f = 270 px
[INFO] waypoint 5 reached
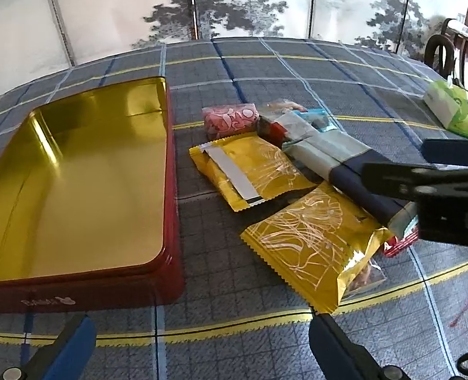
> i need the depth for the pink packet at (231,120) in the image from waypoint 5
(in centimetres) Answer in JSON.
{"value_cm": 25.6}
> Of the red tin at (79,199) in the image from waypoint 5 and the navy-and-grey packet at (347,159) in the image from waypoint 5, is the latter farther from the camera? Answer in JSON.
{"value": false}
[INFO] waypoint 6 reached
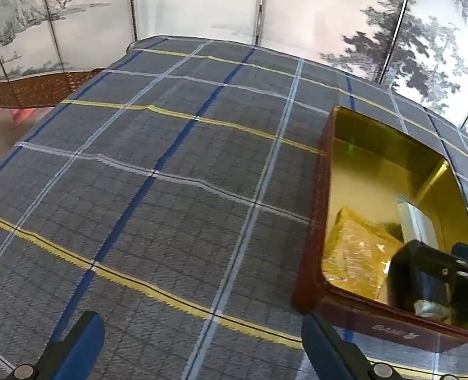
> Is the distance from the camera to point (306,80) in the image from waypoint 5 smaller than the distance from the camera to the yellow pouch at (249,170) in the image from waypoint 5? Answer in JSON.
{"value": false}
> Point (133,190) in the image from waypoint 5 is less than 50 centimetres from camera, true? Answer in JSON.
{"value": true}
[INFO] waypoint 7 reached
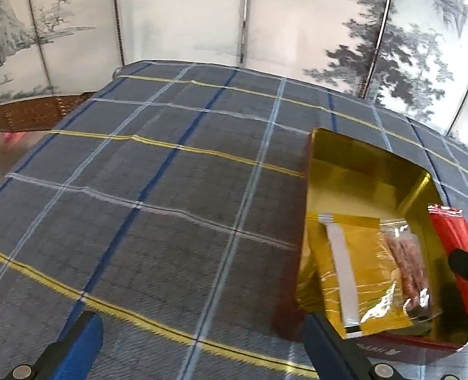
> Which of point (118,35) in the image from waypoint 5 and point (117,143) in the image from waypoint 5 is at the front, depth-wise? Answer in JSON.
{"value": "point (117,143) in the image from waypoint 5"}
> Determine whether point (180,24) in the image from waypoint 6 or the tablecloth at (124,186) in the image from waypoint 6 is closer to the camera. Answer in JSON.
{"value": "tablecloth at (124,186) in the image from waypoint 6"}
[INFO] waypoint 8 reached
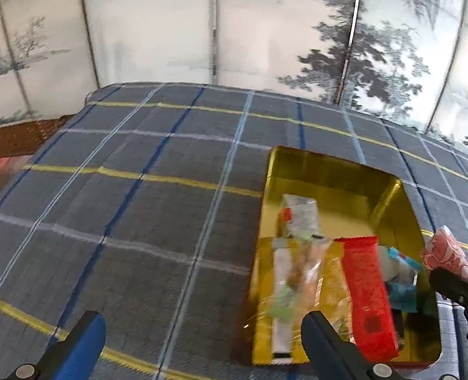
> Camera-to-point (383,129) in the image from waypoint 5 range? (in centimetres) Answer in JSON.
{"value_cm": 31.1}
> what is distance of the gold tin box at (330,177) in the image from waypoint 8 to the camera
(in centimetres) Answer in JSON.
{"value_cm": 33.5}
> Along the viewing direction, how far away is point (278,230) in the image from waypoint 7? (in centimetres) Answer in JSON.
{"value_cm": 25.9}
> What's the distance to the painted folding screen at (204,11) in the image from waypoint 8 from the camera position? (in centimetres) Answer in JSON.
{"value_cm": 85.3}
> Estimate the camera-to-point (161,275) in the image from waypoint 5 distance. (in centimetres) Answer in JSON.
{"value_cm": 13.5}
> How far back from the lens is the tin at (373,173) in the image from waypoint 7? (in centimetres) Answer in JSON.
{"value_cm": 33.1}
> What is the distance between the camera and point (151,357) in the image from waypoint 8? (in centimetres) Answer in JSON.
{"value_cm": 17.7}
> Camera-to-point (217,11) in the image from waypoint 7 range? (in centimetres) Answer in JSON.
{"value_cm": 87.6}
